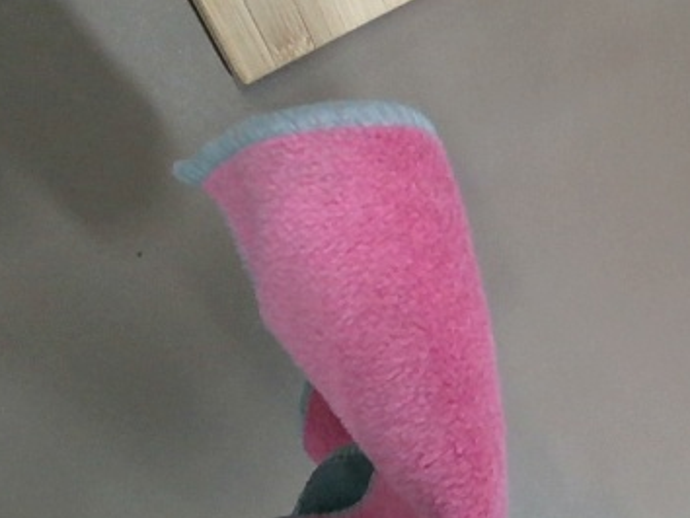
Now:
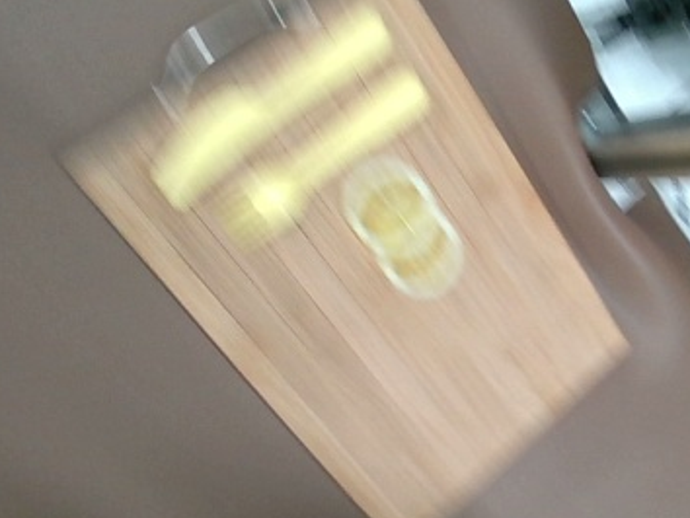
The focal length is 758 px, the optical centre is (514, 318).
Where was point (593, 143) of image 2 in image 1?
out of view
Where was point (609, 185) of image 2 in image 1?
out of view
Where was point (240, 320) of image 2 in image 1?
out of view
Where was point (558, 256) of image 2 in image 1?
out of view
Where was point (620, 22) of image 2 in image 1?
out of view
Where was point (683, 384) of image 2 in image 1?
[645, 4]
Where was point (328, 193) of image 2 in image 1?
out of view
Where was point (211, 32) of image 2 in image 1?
out of view
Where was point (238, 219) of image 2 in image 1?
out of view
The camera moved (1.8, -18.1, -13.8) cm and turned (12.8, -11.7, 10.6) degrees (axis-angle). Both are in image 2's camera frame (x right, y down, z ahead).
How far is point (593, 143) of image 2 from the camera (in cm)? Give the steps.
Match in image 1: out of view, so can't triangulate
Depth ≈ 57.9 cm
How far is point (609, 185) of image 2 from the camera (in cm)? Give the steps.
Match in image 1: out of view, so can't triangulate
Depth ≈ 60.2 cm
